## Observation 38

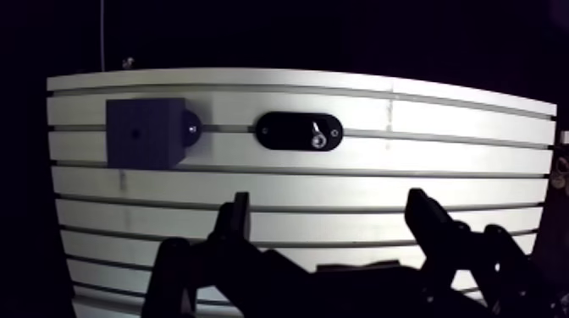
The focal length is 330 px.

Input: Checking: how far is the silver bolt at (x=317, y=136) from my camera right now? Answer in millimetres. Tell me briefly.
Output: 378 mm, roughly.
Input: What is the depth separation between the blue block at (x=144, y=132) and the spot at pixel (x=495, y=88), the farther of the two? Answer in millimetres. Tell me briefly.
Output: Estimated 66 mm.
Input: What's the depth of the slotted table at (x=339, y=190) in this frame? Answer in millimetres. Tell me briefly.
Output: Depth: 406 mm.
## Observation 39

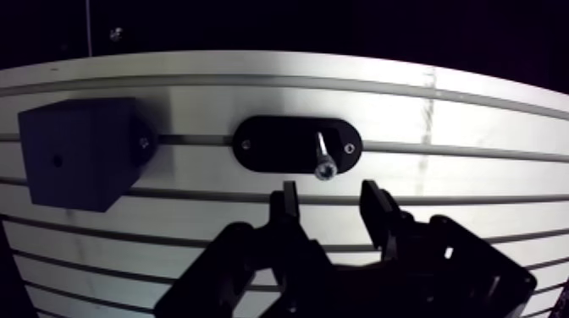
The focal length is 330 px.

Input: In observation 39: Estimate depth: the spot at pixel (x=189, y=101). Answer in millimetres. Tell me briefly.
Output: Approximately 256 mm.
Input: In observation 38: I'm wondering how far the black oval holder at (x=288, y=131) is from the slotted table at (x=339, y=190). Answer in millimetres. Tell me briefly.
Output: Approximately 101 mm.
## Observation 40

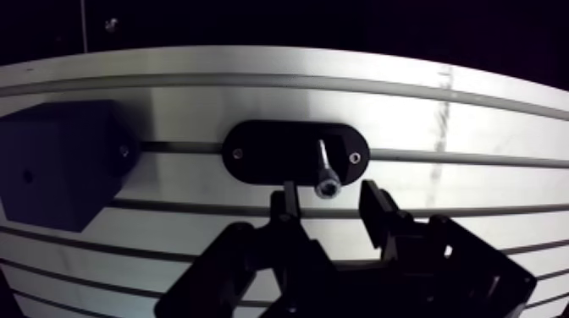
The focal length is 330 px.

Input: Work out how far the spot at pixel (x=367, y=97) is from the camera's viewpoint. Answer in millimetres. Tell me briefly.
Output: Depth: 221 mm.
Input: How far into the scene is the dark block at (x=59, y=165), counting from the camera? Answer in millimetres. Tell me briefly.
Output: I'd say 164 mm.
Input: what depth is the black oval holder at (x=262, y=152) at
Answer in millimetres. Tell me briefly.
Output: I'd say 224 mm.
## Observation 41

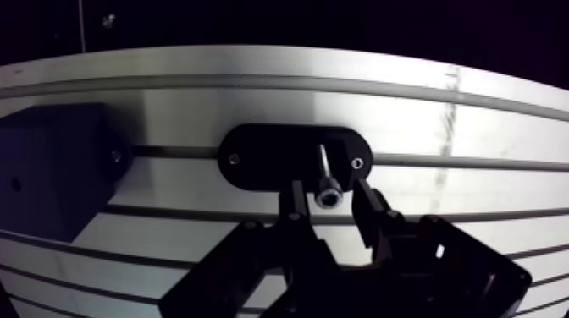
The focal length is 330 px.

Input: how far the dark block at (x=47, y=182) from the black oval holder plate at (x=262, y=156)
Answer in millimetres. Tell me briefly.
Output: Roughly 136 mm in a straight line.
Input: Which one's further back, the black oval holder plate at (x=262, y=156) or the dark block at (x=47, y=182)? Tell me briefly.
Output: The black oval holder plate is the farther one.
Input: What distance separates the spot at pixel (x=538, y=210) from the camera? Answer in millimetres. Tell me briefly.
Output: Estimated at 246 mm.
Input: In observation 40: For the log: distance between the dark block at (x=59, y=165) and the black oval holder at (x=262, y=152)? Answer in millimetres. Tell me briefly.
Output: It's about 135 mm.
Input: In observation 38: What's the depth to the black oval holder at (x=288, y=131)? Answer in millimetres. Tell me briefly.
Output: Close to 380 mm.
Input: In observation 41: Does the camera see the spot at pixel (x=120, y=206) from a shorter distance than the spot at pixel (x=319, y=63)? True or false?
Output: false
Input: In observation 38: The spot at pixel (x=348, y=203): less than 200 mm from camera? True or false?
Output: false
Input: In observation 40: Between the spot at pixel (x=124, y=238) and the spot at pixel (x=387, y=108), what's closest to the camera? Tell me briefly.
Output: The spot at pixel (x=387, y=108) is nearer the lens.
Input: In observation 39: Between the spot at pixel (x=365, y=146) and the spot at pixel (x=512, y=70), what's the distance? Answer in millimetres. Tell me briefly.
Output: Close to 175 mm.
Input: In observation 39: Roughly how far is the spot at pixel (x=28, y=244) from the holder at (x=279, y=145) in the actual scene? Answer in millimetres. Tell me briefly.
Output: My estimate is 327 mm.
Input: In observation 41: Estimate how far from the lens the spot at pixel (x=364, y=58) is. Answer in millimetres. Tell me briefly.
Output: Somewhere near 200 mm.
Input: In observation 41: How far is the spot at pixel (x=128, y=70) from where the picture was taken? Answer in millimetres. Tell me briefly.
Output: I'd estimate 203 mm.
